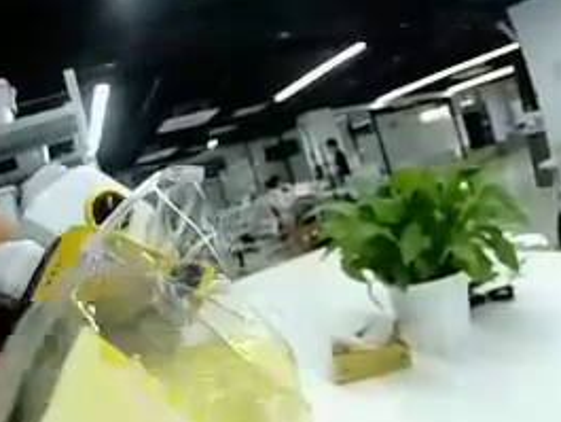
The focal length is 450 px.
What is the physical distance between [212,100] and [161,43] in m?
1.45

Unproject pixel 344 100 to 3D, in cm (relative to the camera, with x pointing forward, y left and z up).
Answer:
(535.4, -80.1, 134.6)

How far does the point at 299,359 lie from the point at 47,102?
13.034ft

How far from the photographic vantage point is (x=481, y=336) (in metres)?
0.72

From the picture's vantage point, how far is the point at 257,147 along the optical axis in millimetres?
5430

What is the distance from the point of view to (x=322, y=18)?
14.009 ft

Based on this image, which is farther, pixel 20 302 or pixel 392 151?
pixel 392 151

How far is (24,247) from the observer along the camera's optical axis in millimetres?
134

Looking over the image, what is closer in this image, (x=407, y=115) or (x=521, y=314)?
(x=521, y=314)

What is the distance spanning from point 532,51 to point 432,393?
522.2cm

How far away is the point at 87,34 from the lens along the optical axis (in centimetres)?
319.9

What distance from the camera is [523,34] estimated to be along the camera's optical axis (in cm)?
447.7

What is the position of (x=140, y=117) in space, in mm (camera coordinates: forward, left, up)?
(5153, 1649, 1155)

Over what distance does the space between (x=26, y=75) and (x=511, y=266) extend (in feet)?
12.85

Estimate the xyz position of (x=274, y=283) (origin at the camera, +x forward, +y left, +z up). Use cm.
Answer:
(162.7, 2.1, -26.2)

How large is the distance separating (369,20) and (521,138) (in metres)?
2.22

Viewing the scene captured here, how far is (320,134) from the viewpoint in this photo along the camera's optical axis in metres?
5.37

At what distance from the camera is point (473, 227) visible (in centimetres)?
68.1

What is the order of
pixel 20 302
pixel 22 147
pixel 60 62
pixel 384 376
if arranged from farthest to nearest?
1. pixel 60 62
2. pixel 22 147
3. pixel 384 376
4. pixel 20 302

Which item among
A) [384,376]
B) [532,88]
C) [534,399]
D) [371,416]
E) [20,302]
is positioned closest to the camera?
[20,302]

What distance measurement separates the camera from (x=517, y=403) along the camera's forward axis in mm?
490

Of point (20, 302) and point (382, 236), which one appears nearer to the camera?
point (20, 302)

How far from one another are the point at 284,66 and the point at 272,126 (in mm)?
754
